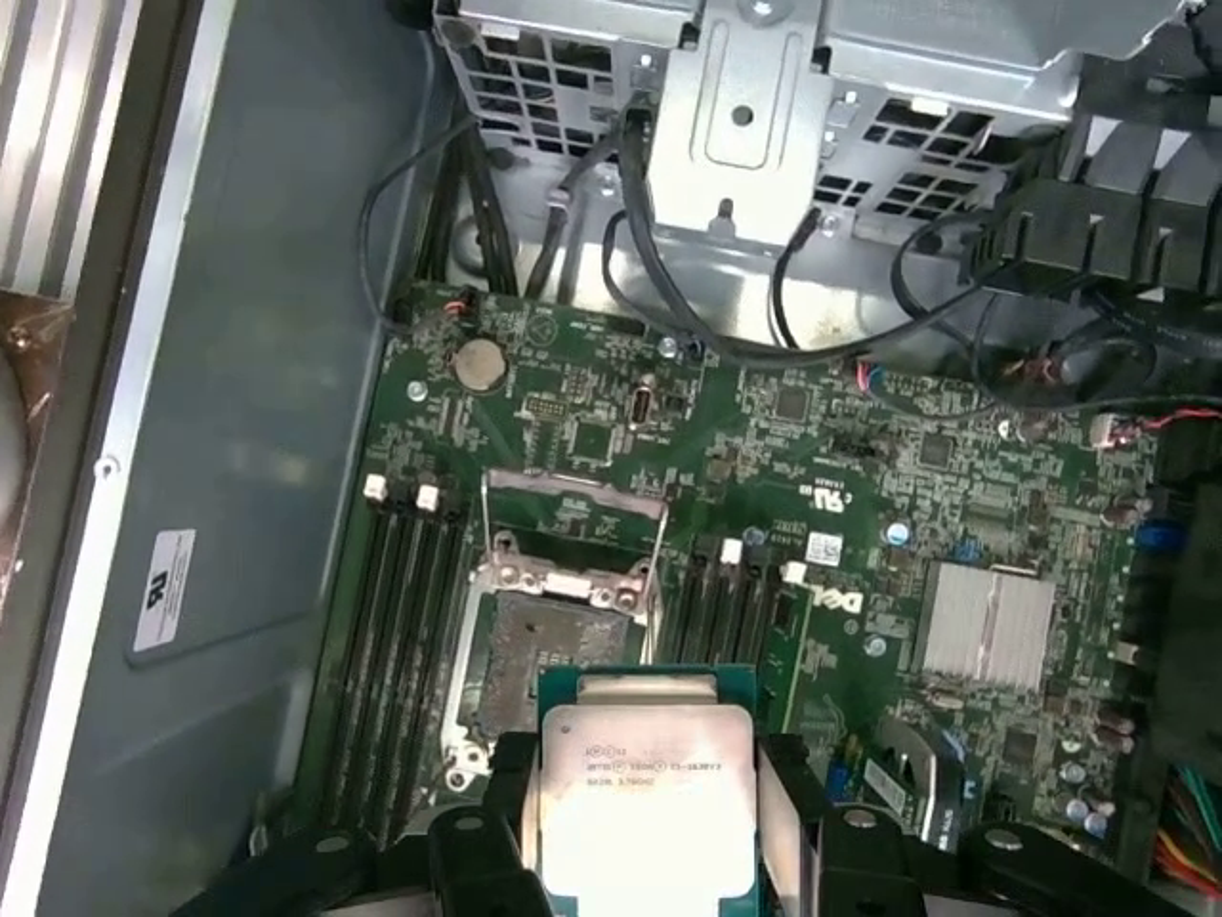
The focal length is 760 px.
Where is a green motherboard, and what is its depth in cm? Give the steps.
Position in the image: (863, 520)
Edges: (343, 549), (1108, 693)
Size in the image = √((1108 - 343)² + (693 - 549)²) = 778 px
True size ≈ 30.2 cm
Depth = focal length · true size / size in the image = 760 · 30.2 / 778 = 29.5 cm
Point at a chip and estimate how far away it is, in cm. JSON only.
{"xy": [795, 400], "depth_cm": 29.6}
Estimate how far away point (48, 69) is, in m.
0.34
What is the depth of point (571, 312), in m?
0.30
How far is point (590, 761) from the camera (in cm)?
15.3
